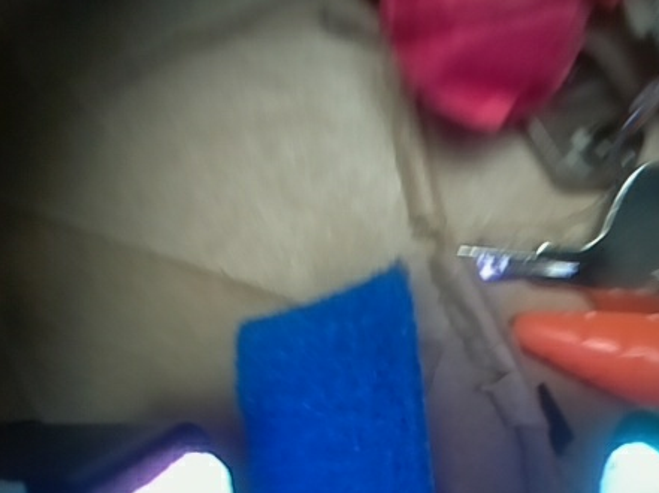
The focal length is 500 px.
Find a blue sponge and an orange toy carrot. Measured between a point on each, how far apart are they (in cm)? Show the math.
Blue sponge: at (329, 371), depth ≈ 7.4 cm
Orange toy carrot: at (658, 360), depth ≈ 8.6 cm
Gap across the image ≈ 5.6 cm
Depth gap = 8.6 - 7.4 = 1.2 cm
Total distance = sqrt(gap across the image^2 + depth gap^2) = sqrt(5.6^2 + 1.2^2) = 5.7 cm
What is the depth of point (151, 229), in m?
0.092
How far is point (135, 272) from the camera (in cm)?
9.3
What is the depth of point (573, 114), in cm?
9.3
